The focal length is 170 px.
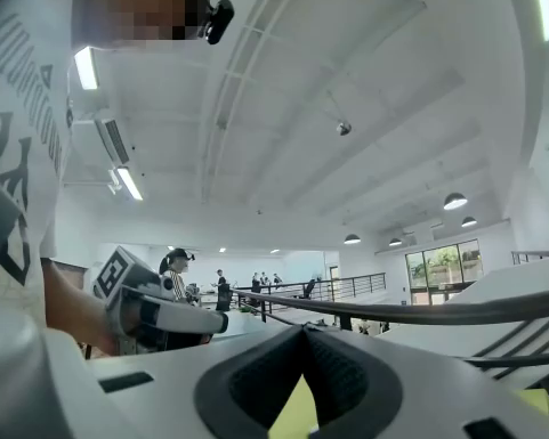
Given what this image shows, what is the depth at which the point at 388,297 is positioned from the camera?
5699mm

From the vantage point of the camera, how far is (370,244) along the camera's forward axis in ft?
20.71

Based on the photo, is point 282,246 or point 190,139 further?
point 282,246

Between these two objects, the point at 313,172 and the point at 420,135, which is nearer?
the point at 420,135

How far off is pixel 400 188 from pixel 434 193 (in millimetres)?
1413

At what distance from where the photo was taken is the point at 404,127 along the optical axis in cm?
263.4

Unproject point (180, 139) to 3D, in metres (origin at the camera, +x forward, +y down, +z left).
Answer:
(2.905, -1.447, 1.704)

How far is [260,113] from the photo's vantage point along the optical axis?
270.2 cm

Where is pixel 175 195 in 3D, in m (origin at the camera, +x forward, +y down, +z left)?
(4.559, -0.688, 2.730)

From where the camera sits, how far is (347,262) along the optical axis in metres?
6.04

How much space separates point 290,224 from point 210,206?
2.56 metres

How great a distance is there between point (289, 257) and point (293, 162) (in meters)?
3.49

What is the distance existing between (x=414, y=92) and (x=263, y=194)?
4.28 metres

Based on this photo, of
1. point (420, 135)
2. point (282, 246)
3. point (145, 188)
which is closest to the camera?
point (420, 135)

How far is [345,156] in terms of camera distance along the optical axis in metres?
3.69

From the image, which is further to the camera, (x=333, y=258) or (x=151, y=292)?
(x=333, y=258)

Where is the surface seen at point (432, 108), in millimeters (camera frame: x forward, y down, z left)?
(2095, -2131, -2714)

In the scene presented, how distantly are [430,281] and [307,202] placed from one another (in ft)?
19.93

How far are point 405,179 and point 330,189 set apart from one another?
2231 mm

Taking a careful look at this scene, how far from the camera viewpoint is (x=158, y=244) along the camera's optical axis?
4.51m

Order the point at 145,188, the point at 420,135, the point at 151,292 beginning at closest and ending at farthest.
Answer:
the point at 151,292
the point at 420,135
the point at 145,188

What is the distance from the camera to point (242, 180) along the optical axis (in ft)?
14.69

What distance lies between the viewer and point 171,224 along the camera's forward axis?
15.350 feet
